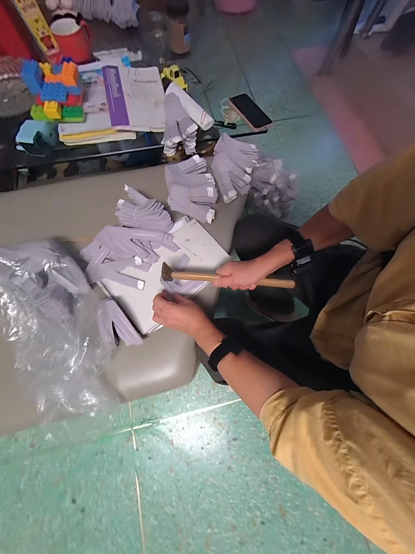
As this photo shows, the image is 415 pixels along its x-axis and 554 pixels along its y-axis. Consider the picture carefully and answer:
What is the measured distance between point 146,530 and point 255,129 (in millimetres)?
1252

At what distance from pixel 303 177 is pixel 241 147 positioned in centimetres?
66.8

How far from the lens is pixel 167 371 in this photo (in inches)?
18.10

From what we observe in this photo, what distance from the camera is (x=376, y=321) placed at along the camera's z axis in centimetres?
23.6

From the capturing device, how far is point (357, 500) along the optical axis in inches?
6.75

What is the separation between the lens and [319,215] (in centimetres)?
34.7

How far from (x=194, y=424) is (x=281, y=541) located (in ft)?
1.307

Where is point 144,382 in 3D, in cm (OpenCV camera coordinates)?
(-14.4, 24.0, 44.9)

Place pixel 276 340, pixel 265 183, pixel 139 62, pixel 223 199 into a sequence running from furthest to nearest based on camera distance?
pixel 139 62 → pixel 265 183 → pixel 223 199 → pixel 276 340

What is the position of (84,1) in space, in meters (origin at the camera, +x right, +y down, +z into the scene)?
(-0.475, -1.068, 0.760)

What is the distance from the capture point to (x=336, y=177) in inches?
42.77

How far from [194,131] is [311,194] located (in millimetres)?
771

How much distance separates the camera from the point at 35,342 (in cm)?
40.6

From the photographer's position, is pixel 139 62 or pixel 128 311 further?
pixel 139 62

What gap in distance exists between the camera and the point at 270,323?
1.536 feet

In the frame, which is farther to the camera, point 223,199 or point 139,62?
point 139,62

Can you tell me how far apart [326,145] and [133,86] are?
1125mm

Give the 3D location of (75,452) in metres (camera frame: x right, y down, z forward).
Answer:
(-0.447, 0.594, 0.665)

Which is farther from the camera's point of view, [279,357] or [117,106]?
[117,106]

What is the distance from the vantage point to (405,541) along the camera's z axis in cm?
14.7

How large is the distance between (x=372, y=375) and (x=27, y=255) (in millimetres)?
635

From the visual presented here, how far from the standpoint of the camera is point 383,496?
16.0 centimetres

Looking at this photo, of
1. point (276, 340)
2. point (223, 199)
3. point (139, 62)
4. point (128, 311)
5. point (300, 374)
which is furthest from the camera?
point (139, 62)
